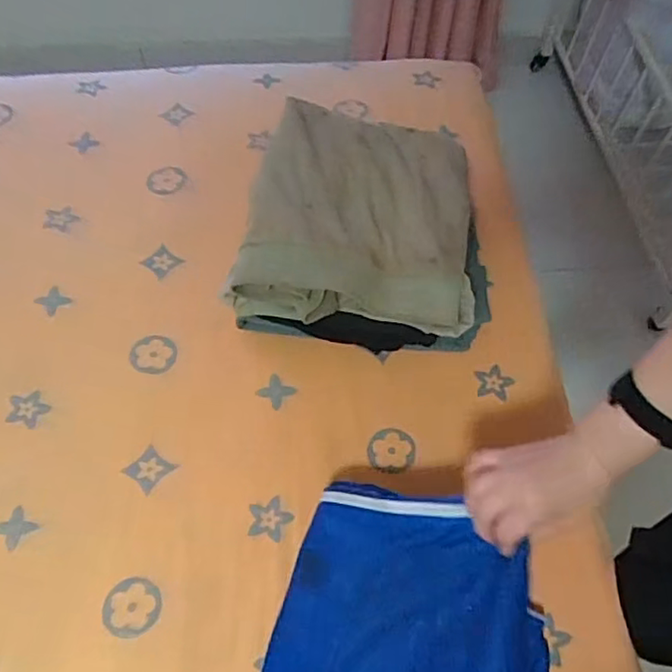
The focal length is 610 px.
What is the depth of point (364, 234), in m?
0.731
